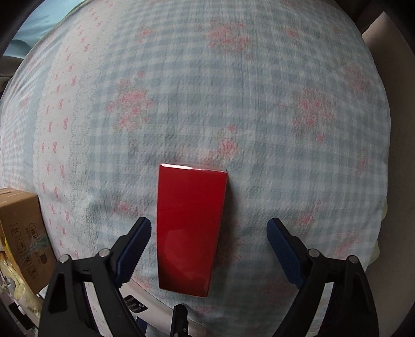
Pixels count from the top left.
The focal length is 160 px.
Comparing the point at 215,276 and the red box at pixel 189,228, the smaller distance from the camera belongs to the red box at pixel 189,228.
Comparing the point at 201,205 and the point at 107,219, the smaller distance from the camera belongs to the point at 201,205.
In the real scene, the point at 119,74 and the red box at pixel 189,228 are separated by 17.4 centimeters, point to point.
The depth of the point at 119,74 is 13.3 centimeters.
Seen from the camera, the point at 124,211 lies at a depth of 14.2 centimeters.
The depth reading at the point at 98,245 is 14.8 centimeters.
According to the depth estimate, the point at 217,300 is 14.1 centimeters from the camera.
